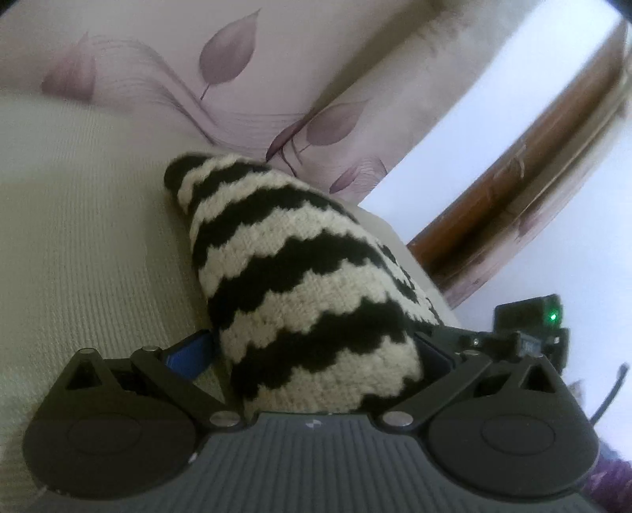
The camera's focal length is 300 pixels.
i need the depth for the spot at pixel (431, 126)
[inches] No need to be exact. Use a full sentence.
Looking through the camera, the spot at pixel (431, 126) is about 18 in away.

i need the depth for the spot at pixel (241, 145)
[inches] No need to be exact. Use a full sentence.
Looking through the camera, the spot at pixel (241, 145) is about 14 in away.

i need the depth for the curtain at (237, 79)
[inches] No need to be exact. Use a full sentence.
Looking through the camera, the curtain at (237, 79) is about 11 in away.

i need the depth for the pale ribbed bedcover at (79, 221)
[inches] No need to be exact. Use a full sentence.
Looking through the camera, the pale ribbed bedcover at (79, 221) is about 5 in away.

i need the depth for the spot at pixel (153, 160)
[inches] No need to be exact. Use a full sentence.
Looking through the camera, the spot at pixel (153, 160) is about 8 in away.

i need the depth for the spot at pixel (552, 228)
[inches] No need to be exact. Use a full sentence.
Looking through the camera, the spot at pixel (552, 228) is about 45 in away.

